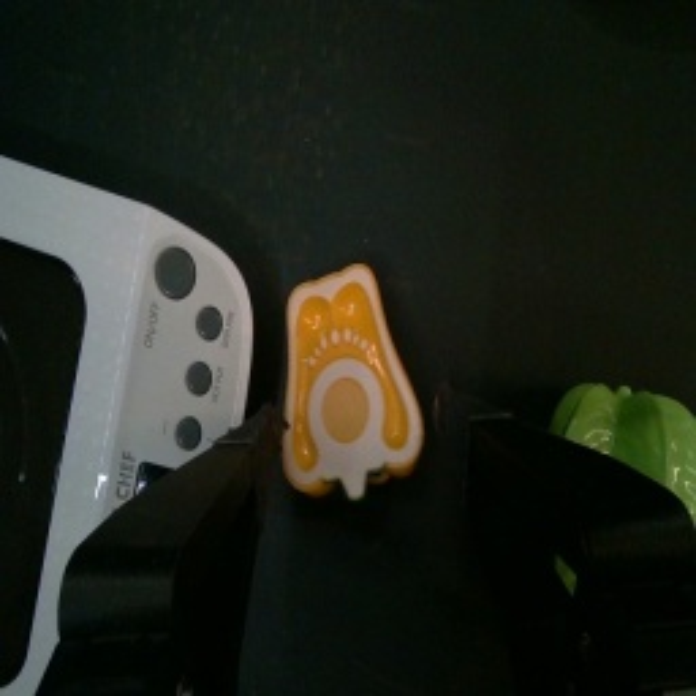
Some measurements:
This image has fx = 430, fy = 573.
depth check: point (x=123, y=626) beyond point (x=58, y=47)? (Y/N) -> N
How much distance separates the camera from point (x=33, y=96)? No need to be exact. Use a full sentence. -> Point (x=33, y=96) is at a depth of 17cm.
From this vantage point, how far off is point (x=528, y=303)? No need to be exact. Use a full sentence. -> Point (x=528, y=303) has a depth from the camera of 16cm.
